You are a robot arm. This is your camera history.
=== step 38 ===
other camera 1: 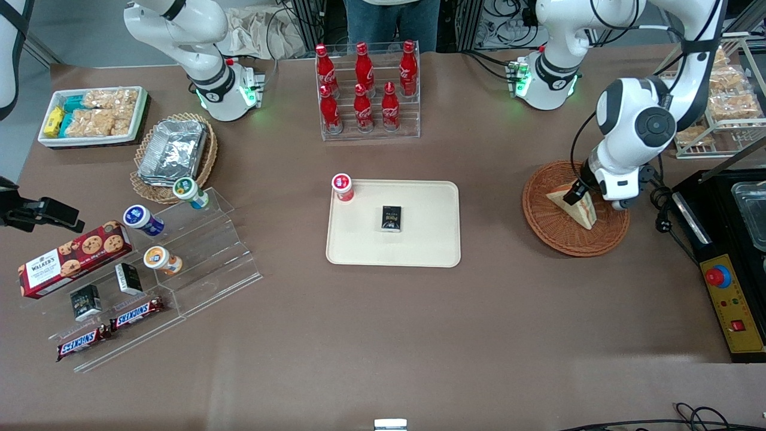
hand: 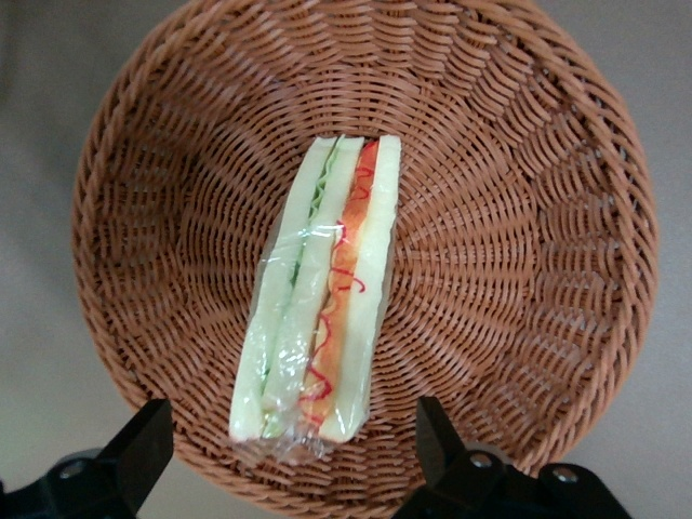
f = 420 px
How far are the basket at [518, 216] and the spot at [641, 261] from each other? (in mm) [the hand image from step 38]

63 mm

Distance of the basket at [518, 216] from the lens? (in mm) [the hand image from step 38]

232 mm

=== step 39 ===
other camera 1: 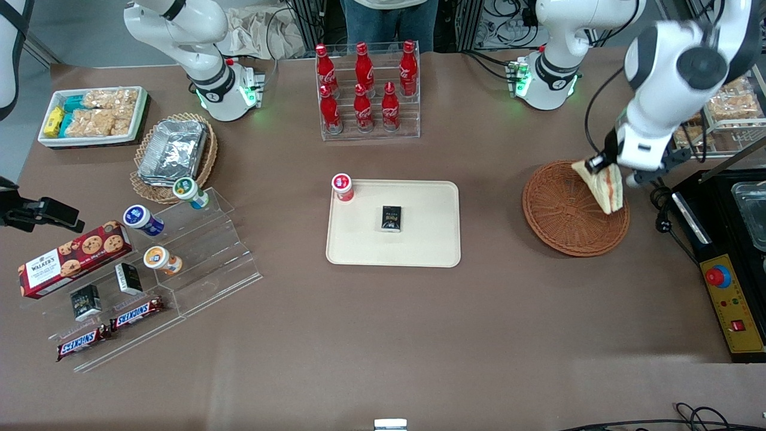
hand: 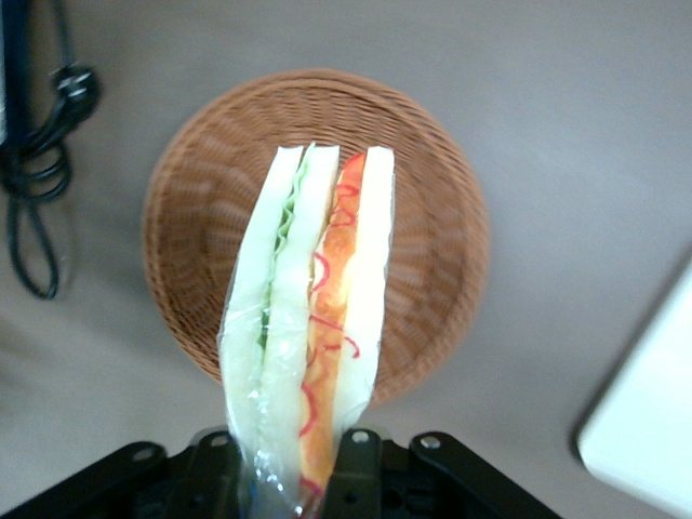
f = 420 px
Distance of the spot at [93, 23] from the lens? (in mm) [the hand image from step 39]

384 mm

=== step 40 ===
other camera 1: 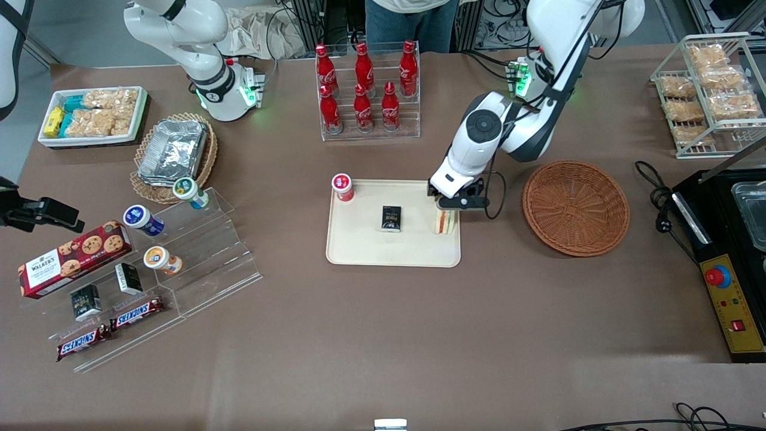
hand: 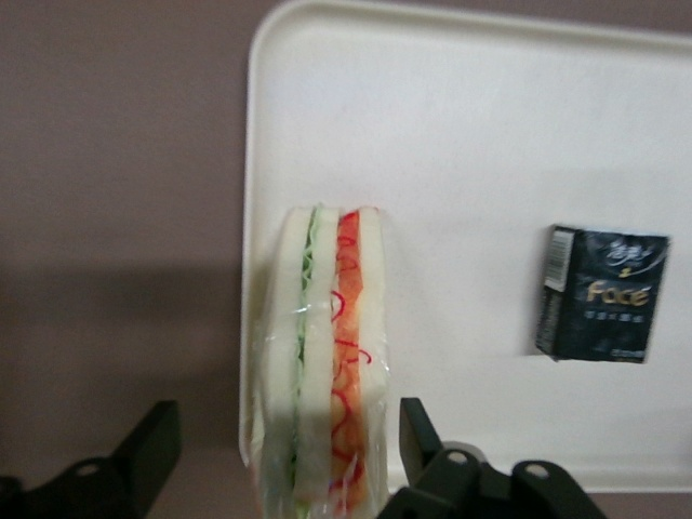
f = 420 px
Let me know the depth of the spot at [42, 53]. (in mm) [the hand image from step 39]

389 mm

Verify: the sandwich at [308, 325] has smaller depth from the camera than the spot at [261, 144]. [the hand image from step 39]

yes

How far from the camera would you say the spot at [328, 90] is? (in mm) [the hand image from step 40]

217 mm

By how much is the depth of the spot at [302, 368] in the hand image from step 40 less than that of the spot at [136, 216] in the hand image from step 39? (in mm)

266 mm

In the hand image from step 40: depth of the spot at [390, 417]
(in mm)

252 mm

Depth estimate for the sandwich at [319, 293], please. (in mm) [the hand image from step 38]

170 mm

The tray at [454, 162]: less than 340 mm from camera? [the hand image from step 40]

yes

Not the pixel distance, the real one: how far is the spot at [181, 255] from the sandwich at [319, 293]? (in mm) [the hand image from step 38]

136 mm

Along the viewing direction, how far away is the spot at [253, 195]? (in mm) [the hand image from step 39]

394 mm

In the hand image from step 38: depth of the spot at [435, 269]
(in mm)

246 mm

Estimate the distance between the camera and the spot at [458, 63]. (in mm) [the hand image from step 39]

371 mm

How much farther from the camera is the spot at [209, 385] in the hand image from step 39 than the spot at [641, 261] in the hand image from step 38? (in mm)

259 mm

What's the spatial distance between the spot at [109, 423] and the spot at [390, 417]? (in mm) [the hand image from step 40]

164 mm

